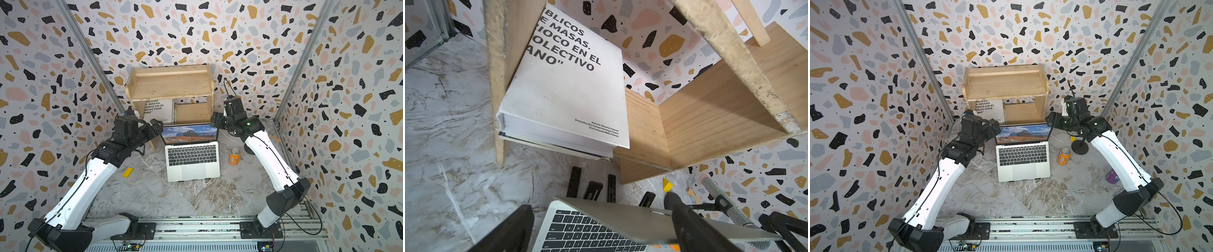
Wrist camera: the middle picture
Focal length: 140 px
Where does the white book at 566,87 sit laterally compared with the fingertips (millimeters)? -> 48 millimeters left
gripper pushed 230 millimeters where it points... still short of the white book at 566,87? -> no
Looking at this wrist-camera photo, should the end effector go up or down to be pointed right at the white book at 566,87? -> up
